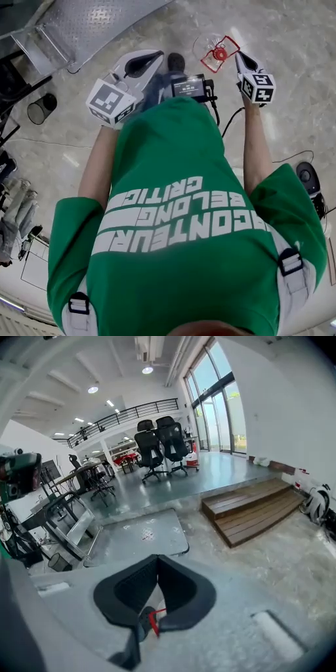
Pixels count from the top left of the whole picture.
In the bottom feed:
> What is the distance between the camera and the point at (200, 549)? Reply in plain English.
About 3.1 feet.
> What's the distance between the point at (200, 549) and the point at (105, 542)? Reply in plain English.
The distance is about 3.5 feet.
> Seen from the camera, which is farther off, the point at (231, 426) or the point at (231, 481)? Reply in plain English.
I think the point at (231, 426).
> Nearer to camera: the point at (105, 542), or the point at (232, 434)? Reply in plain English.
The point at (105, 542).
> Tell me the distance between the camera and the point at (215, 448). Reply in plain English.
Roughly 13.5 feet.
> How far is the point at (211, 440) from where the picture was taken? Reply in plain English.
Estimated at 13.5 feet.
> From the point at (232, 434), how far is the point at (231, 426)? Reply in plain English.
About 0.9 feet, straight-line.
